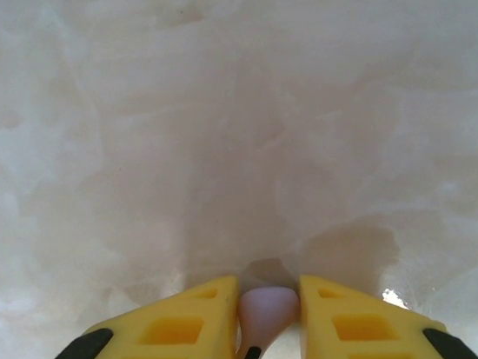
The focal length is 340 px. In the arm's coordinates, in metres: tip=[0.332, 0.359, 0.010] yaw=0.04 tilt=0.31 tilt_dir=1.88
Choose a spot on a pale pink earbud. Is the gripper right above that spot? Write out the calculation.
Pale pink earbud: pixel (268, 309)
Spot straight below the gripper: (269, 292)
Offset right in the image ≈ 0.001 m
Offset up in the image ≈ 0.002 m
Image right, in the arm's axes = (cos(yaw), sin(yaw)) = (cos(0.04), sin(0.04)) = (0.999, 0.040)
Image up, in the arm's axes = (-sin(yaw), cos(yaw)) = (-0.040, 0.999)
Move = offset right * image right + offset up * image up = 0.001 * (0.999, 0.040) + 0.002 * (-0.040, 0.999) = (0.001, 0.002) m
Goal = tip + move = (0.332, 0.359) + (0.001, 0.002) = (0.333, 0.361) m
Distance to move = sqrt(0.001^2 + 0.002^2) = 0.002 m
Lined up (within 0.02 m)? 0.002 < 0.02, so yes
